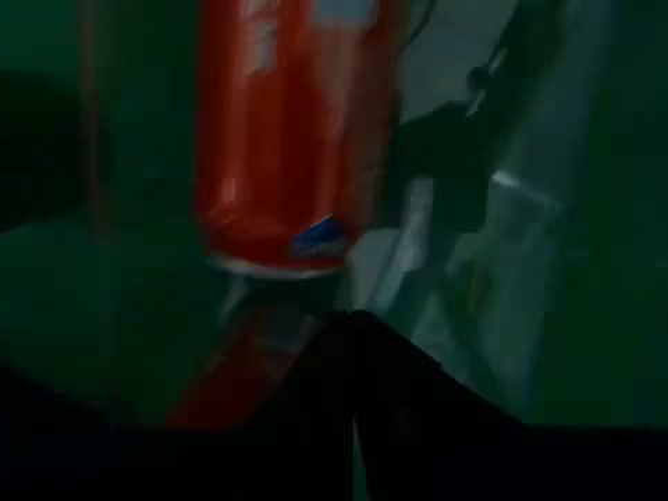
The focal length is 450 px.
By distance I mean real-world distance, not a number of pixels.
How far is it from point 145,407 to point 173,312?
0.06 metres

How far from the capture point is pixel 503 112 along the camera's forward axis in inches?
7.51

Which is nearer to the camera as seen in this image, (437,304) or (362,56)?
(362,56)

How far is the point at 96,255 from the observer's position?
8.40 inches

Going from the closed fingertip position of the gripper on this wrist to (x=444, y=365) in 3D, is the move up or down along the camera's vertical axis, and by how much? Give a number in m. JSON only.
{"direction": "down", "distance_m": 0.036}

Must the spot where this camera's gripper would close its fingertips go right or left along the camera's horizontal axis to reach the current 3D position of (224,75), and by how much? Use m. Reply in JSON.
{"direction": "left", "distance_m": 0.035}

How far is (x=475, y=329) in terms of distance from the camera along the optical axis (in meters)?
0.22

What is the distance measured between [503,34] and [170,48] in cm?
13.6

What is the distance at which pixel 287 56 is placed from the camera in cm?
12.8

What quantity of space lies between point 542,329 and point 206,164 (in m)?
0.17

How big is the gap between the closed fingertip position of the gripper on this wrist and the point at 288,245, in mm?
44

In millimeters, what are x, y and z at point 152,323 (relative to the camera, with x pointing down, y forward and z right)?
(37, 222, -92)

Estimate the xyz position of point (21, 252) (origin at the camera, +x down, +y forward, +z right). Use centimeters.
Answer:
(0.1, 21.4, -15.7)

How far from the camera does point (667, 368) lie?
0.717 ft

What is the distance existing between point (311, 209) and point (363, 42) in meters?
0.05

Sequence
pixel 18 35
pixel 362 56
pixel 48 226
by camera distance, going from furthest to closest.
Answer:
pixel 48 226, pixel 18 35, pixel 362 56

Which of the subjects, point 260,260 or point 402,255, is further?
point 402,255

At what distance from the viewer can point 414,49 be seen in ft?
0.61

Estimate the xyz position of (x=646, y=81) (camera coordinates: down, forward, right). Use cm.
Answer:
(-6.7, 18.6, 12.3)

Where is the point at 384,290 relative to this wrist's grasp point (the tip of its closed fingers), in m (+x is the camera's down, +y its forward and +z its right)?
(-0.001, 0.104, 0.021)

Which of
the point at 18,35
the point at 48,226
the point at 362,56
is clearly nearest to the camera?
the point at 362,56

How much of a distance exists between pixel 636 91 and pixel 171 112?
19.2 cm

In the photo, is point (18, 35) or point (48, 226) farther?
point (48, 226)

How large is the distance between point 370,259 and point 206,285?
0.263 ft

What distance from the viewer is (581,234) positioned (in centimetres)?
20.4

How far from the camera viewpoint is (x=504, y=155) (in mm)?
195

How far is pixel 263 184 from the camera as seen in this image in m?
0.14
